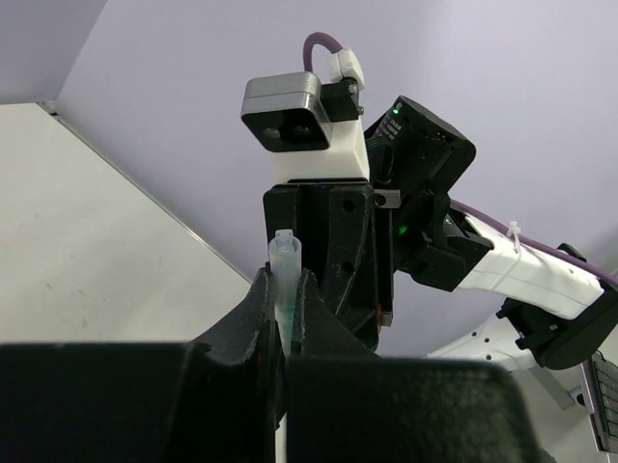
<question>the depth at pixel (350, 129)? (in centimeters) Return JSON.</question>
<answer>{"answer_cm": 21.5}</answer>
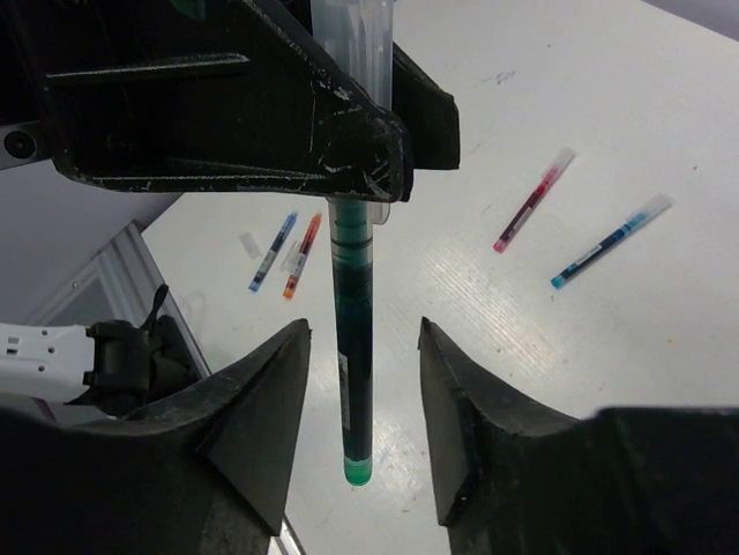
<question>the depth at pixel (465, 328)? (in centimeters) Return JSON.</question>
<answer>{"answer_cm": 47.7}</answer>
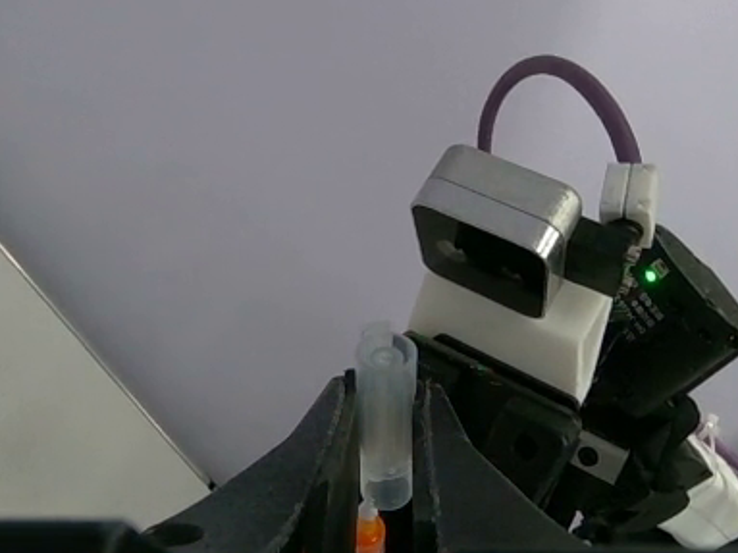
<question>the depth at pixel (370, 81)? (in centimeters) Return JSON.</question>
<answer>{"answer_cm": 74.9}</answer>
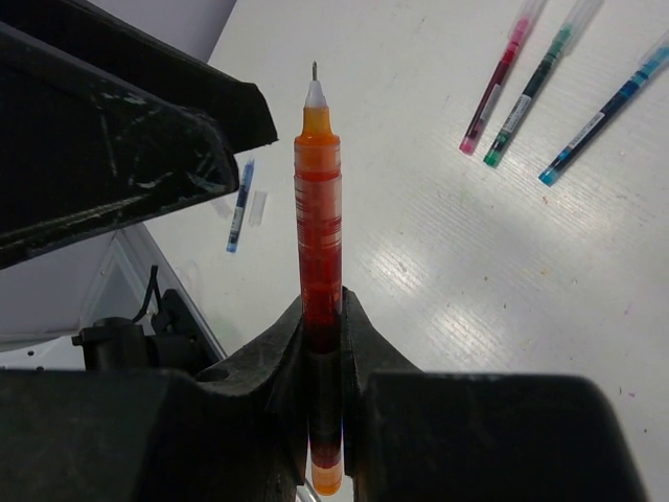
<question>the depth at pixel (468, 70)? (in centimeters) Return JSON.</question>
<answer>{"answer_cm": 35.8}</answer>
